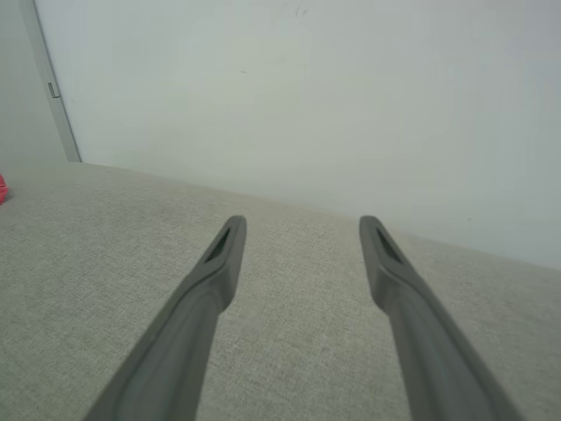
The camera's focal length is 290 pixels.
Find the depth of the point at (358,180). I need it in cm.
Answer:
49.3 cm
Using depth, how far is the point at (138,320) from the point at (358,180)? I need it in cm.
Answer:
39.5 cm
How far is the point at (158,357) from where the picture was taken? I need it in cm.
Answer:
6.2 cm
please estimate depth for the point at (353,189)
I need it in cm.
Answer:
50.4 cm
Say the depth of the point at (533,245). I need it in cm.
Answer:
41.2 cm
